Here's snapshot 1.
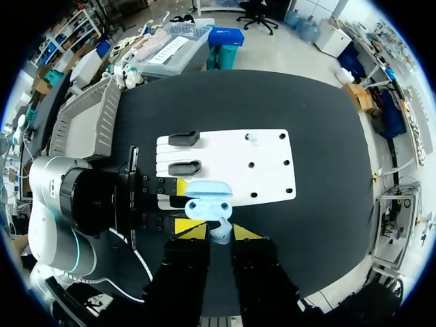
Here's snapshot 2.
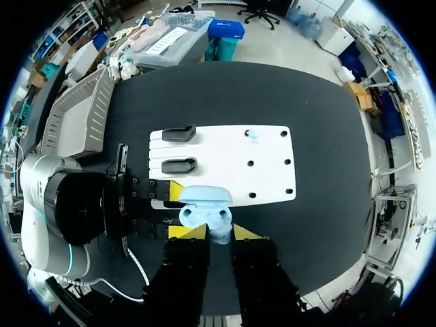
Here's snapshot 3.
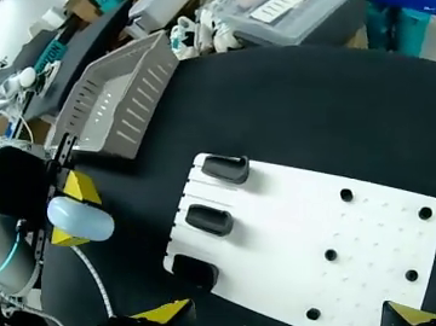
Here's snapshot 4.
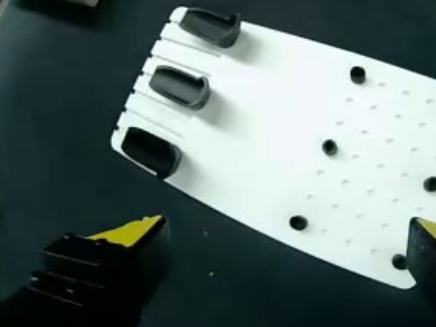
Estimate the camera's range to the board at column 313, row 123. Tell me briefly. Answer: The camera is 24.0cm from the board at column 313, row 123.
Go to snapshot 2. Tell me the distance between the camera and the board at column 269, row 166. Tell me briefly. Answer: Maybe 27.4cm.
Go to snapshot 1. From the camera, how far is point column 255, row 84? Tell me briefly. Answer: Estimated at 32.4cm.
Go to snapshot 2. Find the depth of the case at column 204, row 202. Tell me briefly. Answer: Close to 11.4cm.
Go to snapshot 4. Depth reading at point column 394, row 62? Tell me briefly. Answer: Maybe 22.4cm.
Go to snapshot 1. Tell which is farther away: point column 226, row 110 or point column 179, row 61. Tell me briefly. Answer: Point column 179, row 61, I'd say.
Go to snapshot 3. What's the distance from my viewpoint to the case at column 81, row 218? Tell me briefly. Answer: Maybe 15.2cm.
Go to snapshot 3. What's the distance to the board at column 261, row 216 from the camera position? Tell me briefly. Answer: Roughly 26.4cm from the viewpoint.
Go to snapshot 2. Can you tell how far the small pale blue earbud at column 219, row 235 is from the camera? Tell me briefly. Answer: Around 10.6cm.
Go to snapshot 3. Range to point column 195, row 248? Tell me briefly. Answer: Somewhere near 29.5cm.
